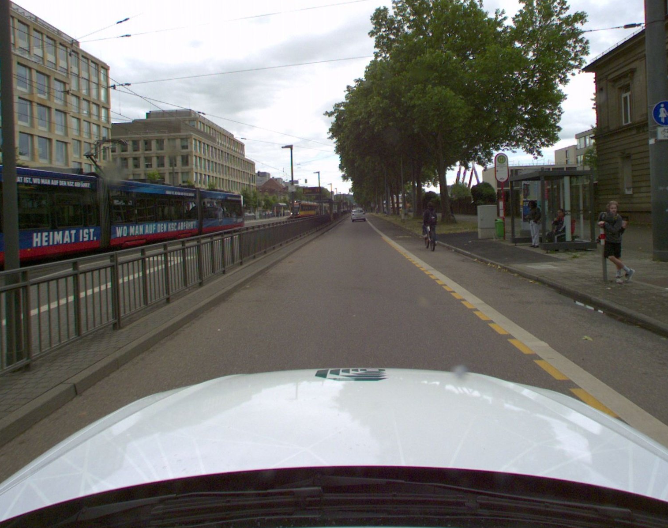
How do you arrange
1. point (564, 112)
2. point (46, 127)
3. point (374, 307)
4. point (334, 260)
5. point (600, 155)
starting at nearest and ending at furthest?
point (374, 307)
point (334, 260)
point (600, 155)
point (564, 112)
point (46, 127)

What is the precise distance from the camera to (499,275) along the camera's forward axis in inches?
397

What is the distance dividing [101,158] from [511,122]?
75.0 metres

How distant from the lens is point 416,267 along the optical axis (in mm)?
11568

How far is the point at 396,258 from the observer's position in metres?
13.9

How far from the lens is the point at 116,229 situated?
63.6 ft

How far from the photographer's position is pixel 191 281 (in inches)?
348

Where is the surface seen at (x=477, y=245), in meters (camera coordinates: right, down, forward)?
(5.57, -0.73, 16.50)

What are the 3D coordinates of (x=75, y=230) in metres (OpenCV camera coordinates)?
(-9.88, -1.33, 16.63)

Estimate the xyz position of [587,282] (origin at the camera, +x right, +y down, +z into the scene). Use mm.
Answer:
(4885, 338, 8237)

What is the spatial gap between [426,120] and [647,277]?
63.5 ft

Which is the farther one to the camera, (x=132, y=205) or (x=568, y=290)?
(x=132, y=205)

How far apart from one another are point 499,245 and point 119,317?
44.0 ft

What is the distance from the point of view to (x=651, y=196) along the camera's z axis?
70.2 feet

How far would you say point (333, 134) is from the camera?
36455 millimetres

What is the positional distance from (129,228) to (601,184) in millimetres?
26934

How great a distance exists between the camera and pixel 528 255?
495 inches

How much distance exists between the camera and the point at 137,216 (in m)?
21.8

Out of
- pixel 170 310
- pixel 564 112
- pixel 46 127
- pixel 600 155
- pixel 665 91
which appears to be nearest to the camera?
pixel 170 310

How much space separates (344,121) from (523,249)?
2005cm

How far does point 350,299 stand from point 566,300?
144 inches

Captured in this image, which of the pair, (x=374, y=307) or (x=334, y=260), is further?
(x=334, y=260)

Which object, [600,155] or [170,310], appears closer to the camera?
[170,310]
